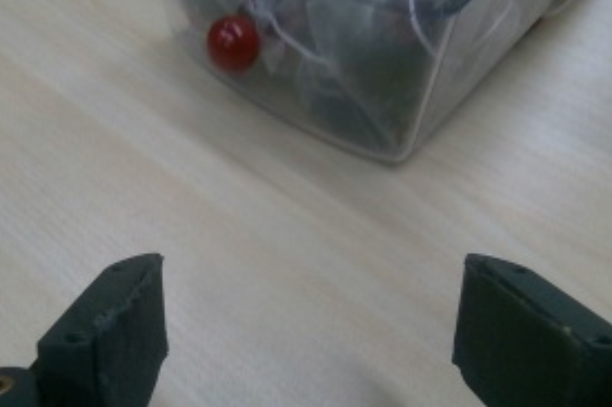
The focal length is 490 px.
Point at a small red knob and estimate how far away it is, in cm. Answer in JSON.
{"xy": [232, 36], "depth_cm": 14.9}
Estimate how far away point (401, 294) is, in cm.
14.2
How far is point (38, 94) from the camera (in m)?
0.181
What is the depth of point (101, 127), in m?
0.173
